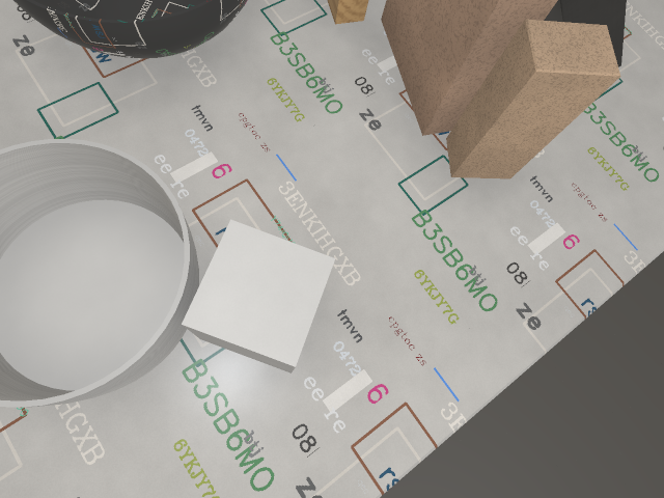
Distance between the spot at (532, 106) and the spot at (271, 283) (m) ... 0.174
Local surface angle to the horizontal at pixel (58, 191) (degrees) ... 82
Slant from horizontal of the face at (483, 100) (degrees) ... 90
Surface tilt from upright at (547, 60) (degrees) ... 90
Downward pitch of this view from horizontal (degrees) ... 71
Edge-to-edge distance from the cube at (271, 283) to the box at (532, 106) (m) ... 0.126
